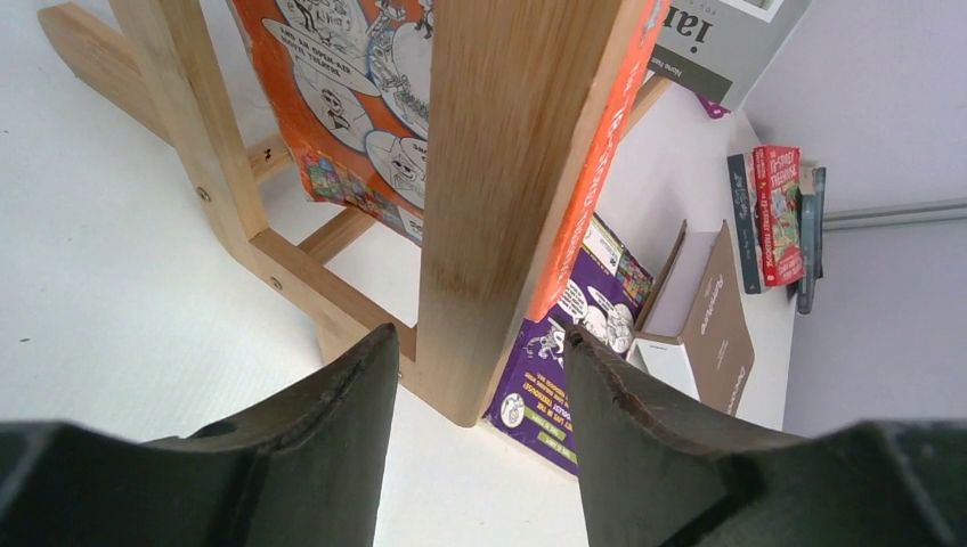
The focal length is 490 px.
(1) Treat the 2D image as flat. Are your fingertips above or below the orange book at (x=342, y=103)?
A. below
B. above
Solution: A
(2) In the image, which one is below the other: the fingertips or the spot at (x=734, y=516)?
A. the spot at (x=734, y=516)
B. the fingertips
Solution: A
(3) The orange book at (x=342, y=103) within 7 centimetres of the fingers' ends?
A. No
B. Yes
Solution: A
